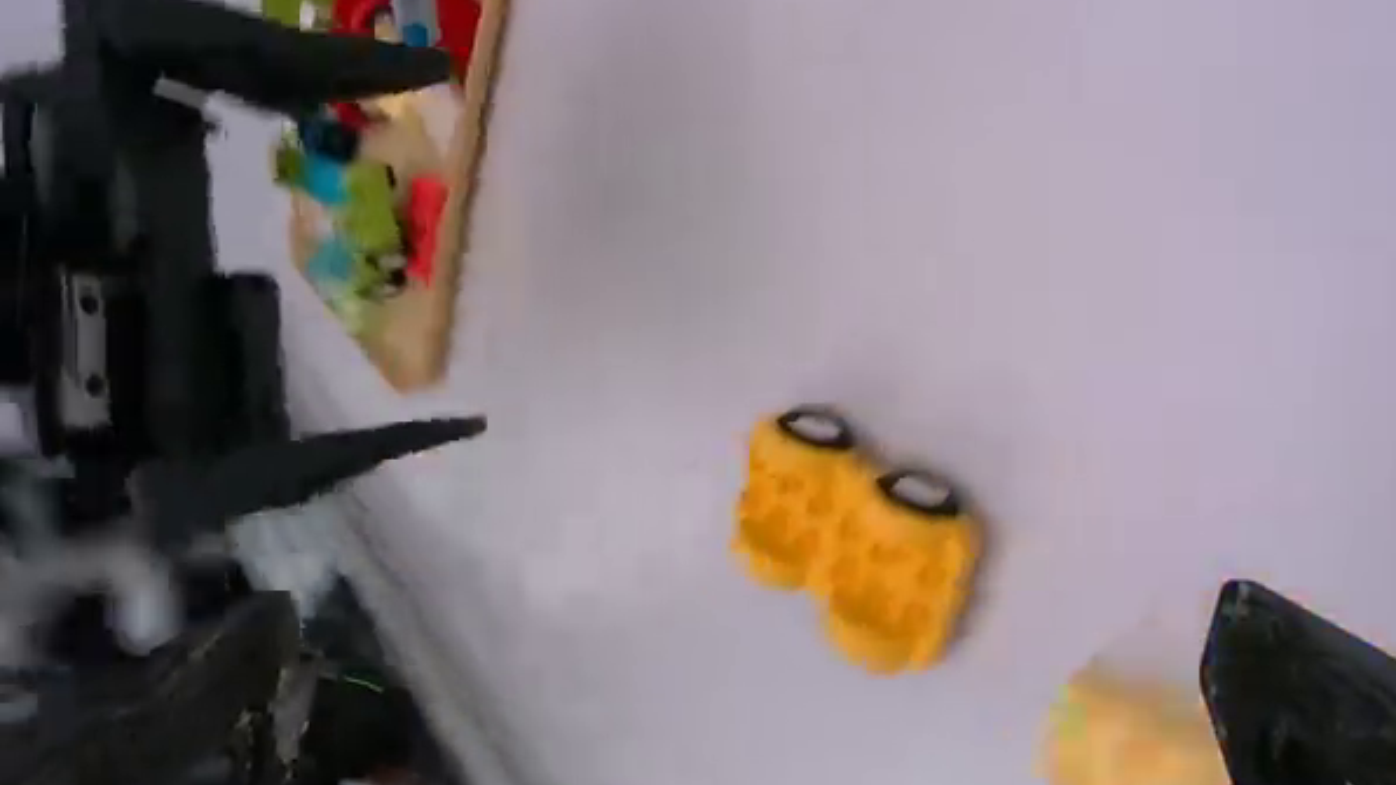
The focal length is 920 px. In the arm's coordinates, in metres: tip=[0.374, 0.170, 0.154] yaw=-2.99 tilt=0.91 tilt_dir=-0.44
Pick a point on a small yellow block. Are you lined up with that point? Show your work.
Small yellow block: pixel (1134, 746)
Where the gripper would land if lowered straight down: (1322, 438)
Error right in the image ~ -0.039 m
Error up in the image ~ -0.082 m
Image right, in the arm's axes = (cos(yaw), sin(yaw)) = (cos(-2.99), sin(-2.99)) = (-0.989, -0.151)
Image up, in the arm's axes = (-sin(yaw), cos(yaw)) = (0.151, -0.989)
Move = error right * image right + error up * image up = -0.039 * (-0.989, -0.151) + (-0.082) * (0.151, -0.989) = (0.026, 0.087) m
Goal = tip + move = (0.374, 0.170) + (0.026, 0.087) = (0.400, 0.257) m
Length of the move = sqrt(0.026**2 + 0.087**2) = 0.091 m
Lined up (within 0.02 m)? 0.091 >= 0.02, so no
